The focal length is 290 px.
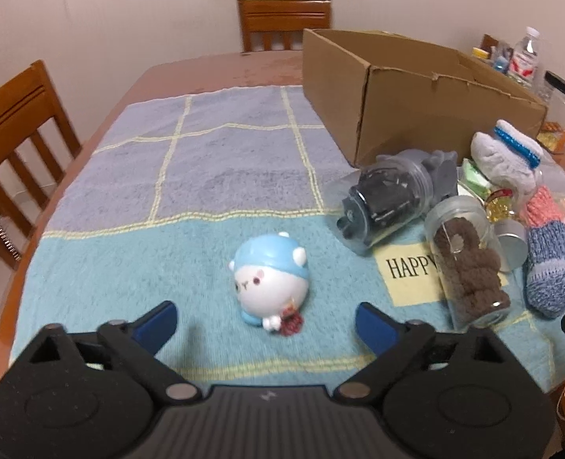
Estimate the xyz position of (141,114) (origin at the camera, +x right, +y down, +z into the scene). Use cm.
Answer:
(-21.4, -17.9, 39.1)

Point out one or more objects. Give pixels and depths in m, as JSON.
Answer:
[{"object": "blue checked towel", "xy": [200, 159], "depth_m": 0.295}, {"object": "small blue-and-white figurine", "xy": [268, 283], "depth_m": 0.151}]

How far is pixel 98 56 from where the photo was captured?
3.167 ft

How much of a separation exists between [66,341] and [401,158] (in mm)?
238

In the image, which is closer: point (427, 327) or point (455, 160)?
point (427, 327)

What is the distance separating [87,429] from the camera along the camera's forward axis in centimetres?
3.8

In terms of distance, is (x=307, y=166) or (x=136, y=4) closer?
(x=307, y=166)

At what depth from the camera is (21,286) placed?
181 mm

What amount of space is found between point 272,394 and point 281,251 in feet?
0.340

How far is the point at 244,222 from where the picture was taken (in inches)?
9.12

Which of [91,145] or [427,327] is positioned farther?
[91,145]

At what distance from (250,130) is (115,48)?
1.159 metres

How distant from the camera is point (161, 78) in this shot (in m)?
0.529

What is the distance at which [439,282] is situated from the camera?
196 millimetres

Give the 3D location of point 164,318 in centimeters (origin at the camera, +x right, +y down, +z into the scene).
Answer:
(-5.3, 4.1, 12.2)

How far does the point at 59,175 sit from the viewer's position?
0.566 meters

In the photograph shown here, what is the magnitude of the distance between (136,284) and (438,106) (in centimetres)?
30.0

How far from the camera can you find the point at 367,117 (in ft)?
0.800
